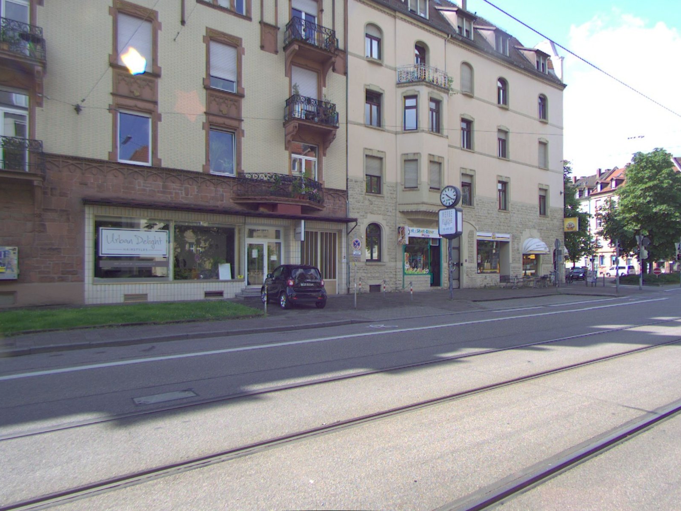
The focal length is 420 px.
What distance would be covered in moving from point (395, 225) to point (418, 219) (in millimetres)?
1754

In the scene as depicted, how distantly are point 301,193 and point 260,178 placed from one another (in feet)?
6.32

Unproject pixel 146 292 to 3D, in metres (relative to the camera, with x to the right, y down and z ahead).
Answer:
(-7.43, 1.36, 15.91)

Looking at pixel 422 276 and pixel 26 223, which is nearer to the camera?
pixel 26 223

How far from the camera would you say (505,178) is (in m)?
29.5

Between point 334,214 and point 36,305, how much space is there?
39.6 feet

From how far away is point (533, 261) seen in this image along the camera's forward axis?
31.6 meters

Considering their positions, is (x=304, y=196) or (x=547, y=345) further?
(x=304, y=196)

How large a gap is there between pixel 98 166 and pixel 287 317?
9.07m

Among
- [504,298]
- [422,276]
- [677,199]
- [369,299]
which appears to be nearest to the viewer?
[369,299]

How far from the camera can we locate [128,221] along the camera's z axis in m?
17.9

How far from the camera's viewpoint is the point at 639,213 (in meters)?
48.7

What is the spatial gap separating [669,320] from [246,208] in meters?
14.5

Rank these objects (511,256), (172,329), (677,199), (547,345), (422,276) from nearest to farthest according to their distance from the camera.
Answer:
(547,345) < (172,329) < (422,276) < (511,256) < (677,199)

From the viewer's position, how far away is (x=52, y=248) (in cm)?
1425

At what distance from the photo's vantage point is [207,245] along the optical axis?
75.1ft

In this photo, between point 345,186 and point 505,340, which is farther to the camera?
point 345,186

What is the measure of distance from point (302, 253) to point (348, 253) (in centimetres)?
260

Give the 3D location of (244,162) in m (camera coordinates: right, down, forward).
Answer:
(-4.21, -3.92, 18.35)

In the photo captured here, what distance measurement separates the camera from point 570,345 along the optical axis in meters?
7.99

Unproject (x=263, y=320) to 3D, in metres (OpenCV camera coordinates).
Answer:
(-2.15, 1.74, 11.70)

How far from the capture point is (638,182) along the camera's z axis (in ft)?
142

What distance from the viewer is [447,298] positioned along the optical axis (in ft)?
62.2
